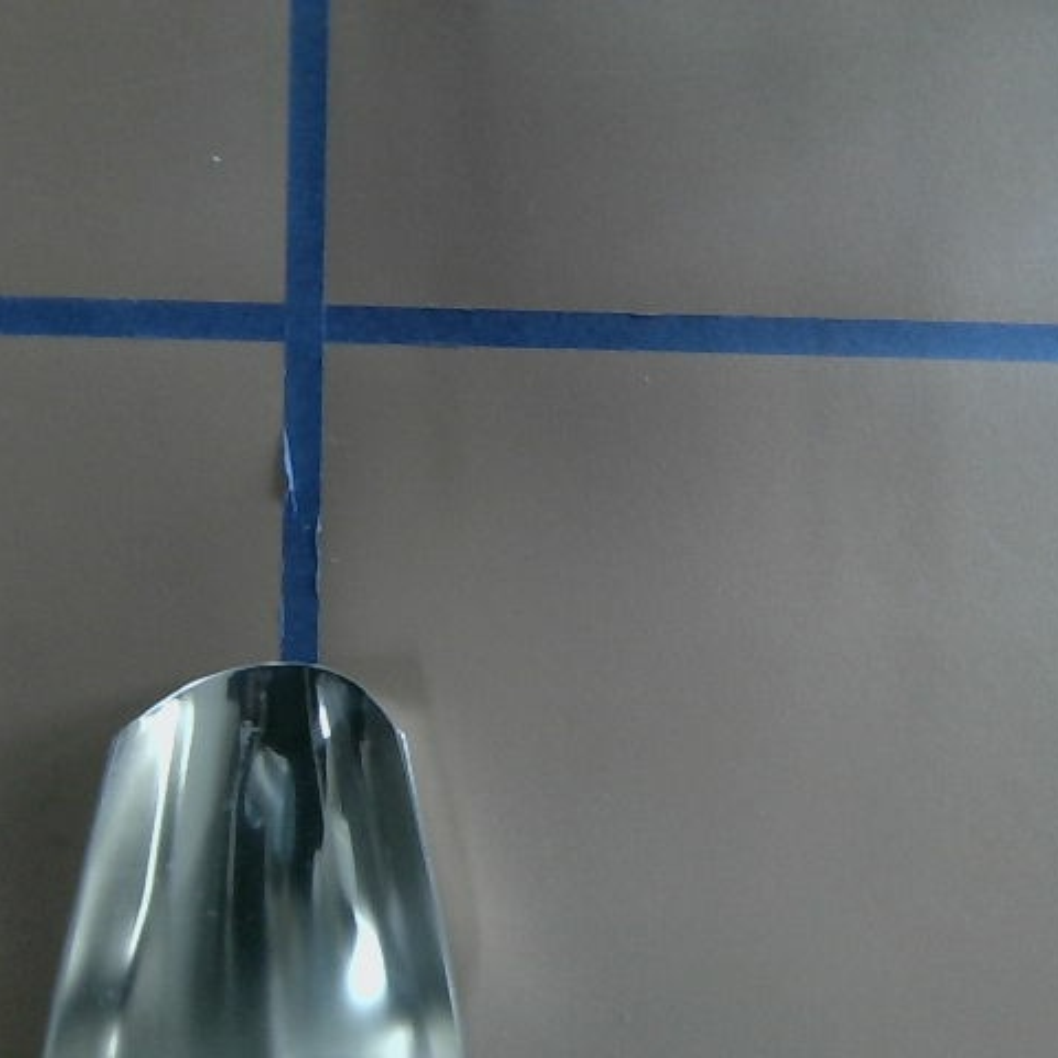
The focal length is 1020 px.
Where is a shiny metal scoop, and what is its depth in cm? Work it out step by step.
Location: (256, 920)
Opposite edges: (87, 860), (426, 860)
Size in the image = 426 - 87 = 339 px
True size ≈ 8.1 cm
Distance from the camera = focal length × true size / size in the image = 1020 × 8.1 / 339 = 24.4 cm
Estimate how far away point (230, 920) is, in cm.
24.8
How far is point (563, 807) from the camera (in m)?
0.28
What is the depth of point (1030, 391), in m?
0.28
